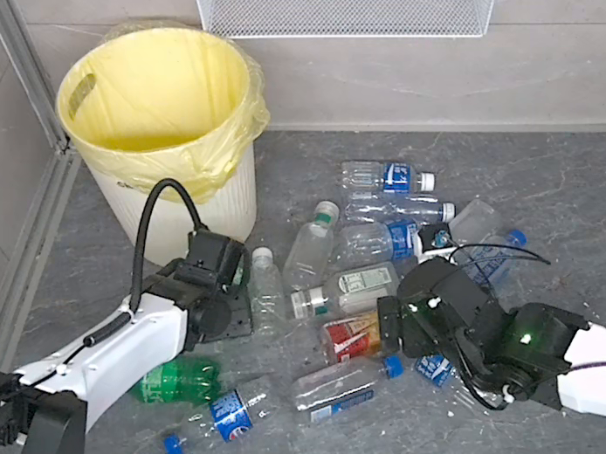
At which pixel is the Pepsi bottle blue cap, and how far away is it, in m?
(230, 415), 0.827 m
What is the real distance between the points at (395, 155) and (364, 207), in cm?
17.3
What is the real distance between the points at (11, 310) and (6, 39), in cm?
44.7
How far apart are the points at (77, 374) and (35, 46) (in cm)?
80.9
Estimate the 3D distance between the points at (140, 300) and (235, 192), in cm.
33.7
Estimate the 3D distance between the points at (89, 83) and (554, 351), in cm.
73.5
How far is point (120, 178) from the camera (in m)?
0.833
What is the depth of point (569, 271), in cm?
103.4
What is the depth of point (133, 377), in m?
0.567
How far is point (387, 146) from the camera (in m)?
1.212
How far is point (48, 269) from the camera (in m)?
1.037
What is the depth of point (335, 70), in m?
1.160
